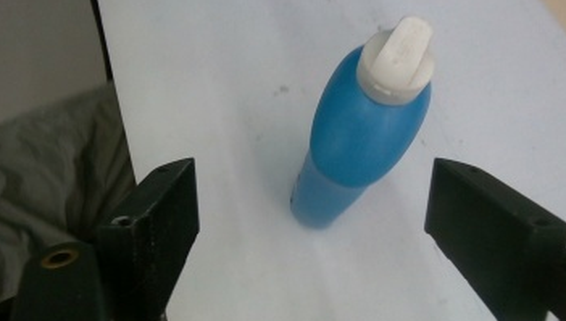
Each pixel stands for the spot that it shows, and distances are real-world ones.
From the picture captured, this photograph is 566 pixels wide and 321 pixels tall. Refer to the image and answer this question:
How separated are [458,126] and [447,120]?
0.013m

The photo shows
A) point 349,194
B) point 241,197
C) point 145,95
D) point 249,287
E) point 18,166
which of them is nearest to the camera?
point 349,194

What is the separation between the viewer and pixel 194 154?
1.090ft

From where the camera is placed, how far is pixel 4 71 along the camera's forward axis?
1081mm

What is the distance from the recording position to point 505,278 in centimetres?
7.3

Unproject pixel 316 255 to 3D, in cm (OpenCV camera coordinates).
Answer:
(2.9, 8.3, 30.4)

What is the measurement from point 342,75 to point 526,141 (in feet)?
0.927

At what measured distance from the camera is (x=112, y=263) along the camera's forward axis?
67 millimetres

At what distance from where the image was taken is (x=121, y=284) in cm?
6.8

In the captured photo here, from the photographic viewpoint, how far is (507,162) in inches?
13.56

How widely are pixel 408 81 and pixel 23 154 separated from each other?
0.453m

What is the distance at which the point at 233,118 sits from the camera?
34.7 centimetres

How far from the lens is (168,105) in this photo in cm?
34.9

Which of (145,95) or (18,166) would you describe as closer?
(145,95)

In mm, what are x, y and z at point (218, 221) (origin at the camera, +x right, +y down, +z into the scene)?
(-57, 54, 311)

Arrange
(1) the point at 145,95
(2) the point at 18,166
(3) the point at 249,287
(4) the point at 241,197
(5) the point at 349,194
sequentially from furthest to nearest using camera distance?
1. (2) the point at 18,166
2. (1) the point at 145,95
3. (4) the point at 241,197
4. (3) the point at 249,287
5. (5) the point at 349,194

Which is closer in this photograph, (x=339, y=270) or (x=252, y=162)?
(x=339, y=270)

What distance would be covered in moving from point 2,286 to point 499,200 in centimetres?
48.1

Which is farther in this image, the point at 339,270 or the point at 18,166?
the point at 18,166

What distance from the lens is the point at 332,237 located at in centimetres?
31.1

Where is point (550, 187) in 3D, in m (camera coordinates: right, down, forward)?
(0.258, 0.026, 0.337)

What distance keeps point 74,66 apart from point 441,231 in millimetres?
1269
